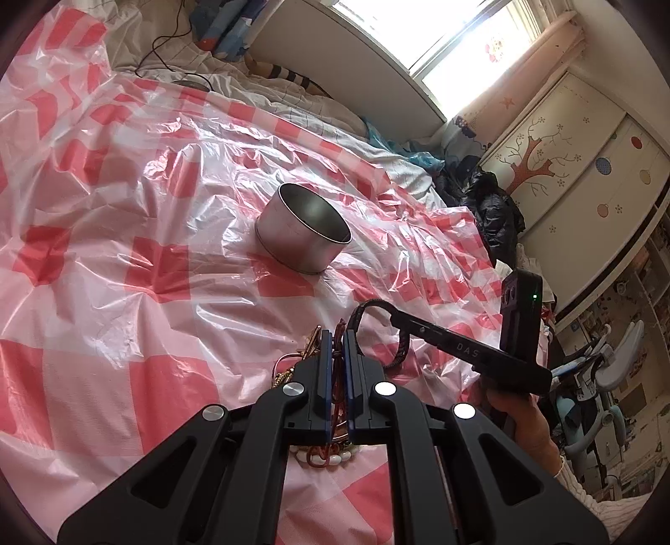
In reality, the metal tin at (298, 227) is 8.9 centimeters wide.
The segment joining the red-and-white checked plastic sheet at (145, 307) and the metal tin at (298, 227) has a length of 15.1 centimeters.
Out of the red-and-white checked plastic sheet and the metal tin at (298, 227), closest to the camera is the red-and-white checked plastic sheet.
